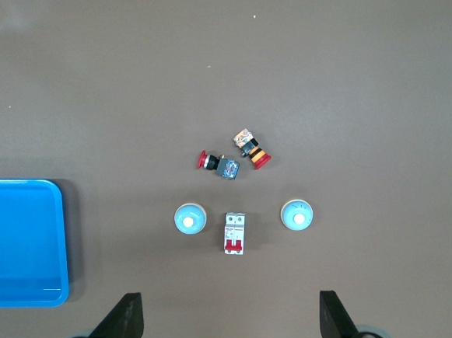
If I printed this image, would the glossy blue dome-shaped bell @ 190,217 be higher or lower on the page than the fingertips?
higher
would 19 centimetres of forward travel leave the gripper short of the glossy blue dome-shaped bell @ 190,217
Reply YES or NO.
YES
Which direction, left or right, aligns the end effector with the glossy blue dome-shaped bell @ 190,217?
left
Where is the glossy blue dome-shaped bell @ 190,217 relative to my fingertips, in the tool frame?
left by 10.0 centimetres, down by 4.5 centimetres and forward by 41.5 centimetres
